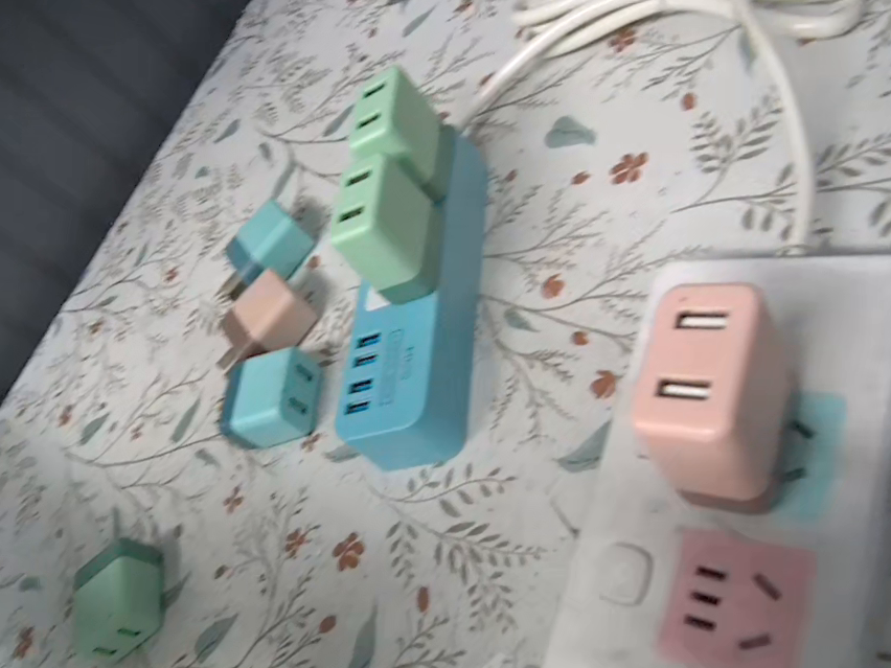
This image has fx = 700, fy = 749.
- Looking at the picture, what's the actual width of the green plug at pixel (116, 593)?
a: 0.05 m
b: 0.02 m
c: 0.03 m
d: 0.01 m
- a
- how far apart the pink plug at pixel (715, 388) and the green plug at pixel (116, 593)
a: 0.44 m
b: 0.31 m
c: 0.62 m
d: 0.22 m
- b
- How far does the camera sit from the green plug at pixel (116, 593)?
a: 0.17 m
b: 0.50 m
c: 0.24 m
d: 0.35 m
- d
